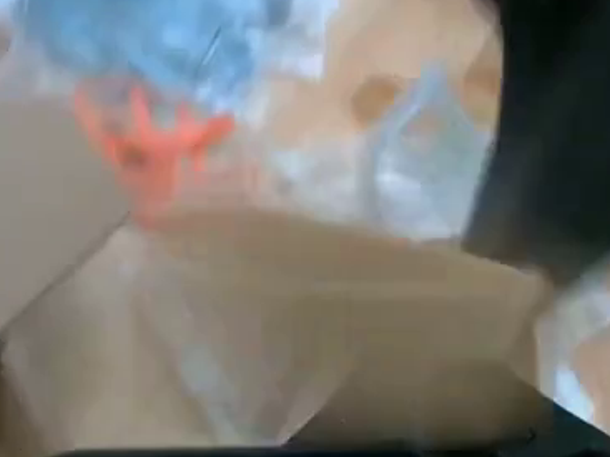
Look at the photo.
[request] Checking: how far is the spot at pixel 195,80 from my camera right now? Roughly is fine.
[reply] The spot at pixel 195,80 sits 11 inches from the camera.
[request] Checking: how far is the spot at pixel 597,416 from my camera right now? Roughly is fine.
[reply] The spot at pixel 597,416 sits 10 inches from the camera.
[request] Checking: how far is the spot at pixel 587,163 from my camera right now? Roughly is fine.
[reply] The spot at pixel 587,163 sits 4 inches from the camera.
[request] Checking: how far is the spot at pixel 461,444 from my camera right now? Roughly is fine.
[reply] The spot at pixel 461,444 sits 3 inches from the camera.
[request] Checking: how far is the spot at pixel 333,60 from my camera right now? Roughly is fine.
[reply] The spot at pixel 333,60 sits 15 inches from the camera.
